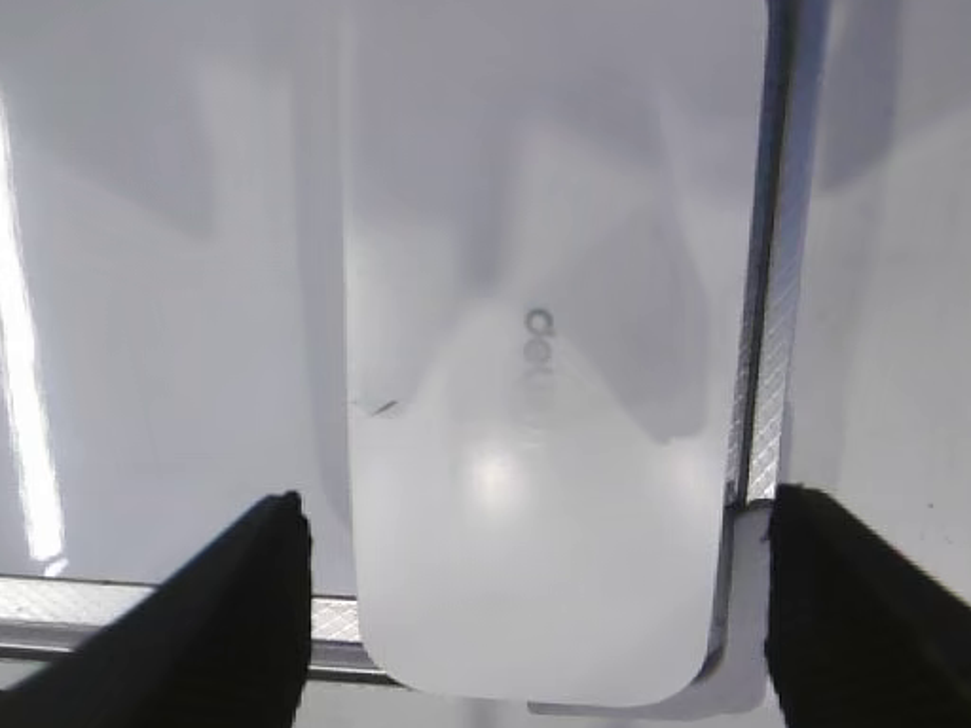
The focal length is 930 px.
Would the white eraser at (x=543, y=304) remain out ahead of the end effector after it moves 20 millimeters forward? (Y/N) Y
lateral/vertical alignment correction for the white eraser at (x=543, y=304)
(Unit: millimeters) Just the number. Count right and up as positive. (2, 22)
